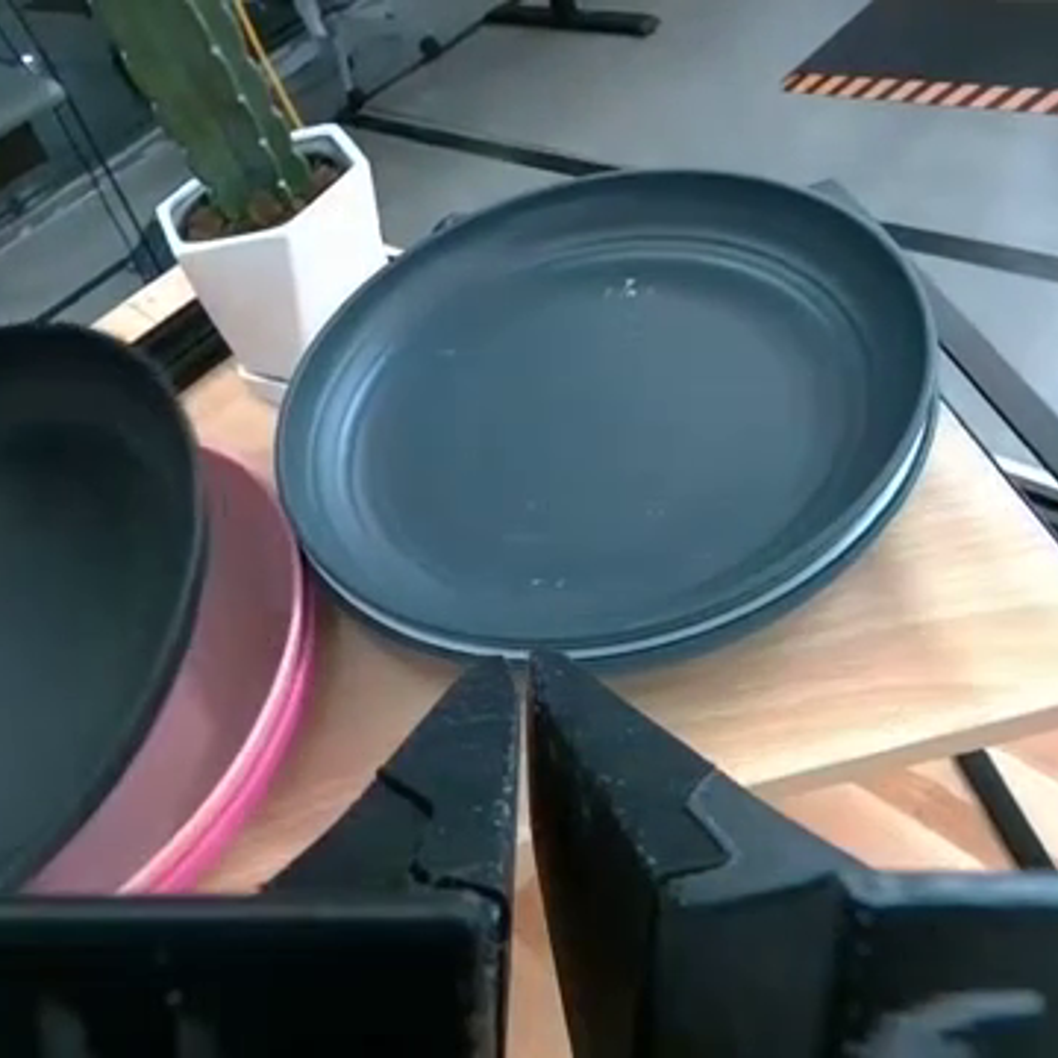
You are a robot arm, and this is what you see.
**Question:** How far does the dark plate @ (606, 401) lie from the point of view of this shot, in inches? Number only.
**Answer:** 12.1

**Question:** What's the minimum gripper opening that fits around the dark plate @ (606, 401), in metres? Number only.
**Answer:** 0.189

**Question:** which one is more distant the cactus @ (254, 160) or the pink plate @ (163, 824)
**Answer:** cactus

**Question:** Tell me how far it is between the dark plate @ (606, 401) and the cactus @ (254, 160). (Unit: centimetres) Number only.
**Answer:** 36.1

